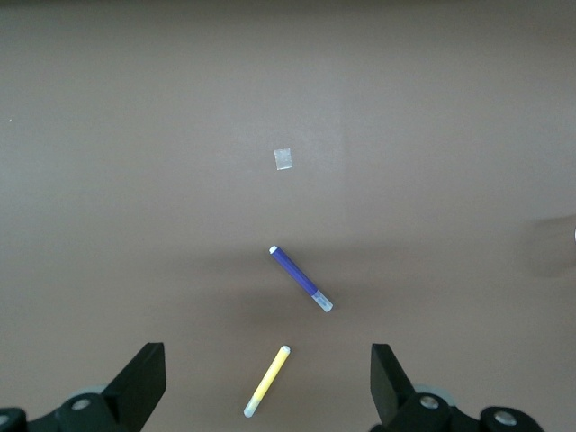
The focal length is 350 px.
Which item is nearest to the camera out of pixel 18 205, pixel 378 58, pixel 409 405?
pixel 409 405

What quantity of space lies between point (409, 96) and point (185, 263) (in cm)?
42.5

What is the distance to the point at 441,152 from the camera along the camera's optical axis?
522 millimetres

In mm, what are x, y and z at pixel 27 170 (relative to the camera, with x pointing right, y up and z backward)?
(-410, 77, -539)

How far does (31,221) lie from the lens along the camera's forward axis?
0.547 m

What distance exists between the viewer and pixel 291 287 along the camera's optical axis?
1.802ft

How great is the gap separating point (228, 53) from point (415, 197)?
1.160 ft

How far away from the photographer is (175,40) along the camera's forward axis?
513 millimetres

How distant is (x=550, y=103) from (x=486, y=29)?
14.4 centimetres

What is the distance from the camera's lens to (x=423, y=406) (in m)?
0.102

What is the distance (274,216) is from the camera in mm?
538

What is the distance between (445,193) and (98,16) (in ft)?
1.913

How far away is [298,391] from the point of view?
0.567m

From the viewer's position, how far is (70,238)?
0.549 m

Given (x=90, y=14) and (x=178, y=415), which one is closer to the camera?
(x=90, y=14)

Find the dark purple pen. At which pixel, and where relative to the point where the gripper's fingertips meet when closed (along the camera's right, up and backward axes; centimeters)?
(301, 279), offset (2.6, -2.9, -37.2)

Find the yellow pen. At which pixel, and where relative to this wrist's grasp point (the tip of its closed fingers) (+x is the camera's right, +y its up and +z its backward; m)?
(267, 380), offset (-0.026, -0.192, -0.386)

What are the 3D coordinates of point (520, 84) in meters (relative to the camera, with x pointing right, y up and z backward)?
(0.338, 0.200, -0.509)
